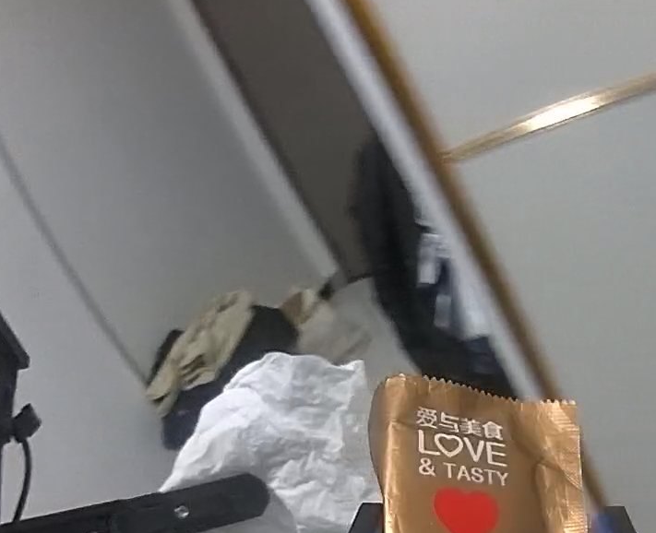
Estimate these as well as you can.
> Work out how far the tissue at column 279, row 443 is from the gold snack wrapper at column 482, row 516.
0.13 meters
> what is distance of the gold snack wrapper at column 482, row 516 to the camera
0.10 meters
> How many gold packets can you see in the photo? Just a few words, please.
One gold packet
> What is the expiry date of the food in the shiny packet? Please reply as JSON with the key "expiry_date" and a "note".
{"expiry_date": null, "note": "It can't be told from this photo."}
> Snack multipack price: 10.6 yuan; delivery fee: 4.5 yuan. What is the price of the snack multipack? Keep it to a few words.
10.6 yuan
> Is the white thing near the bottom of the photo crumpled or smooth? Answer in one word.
Crumpled
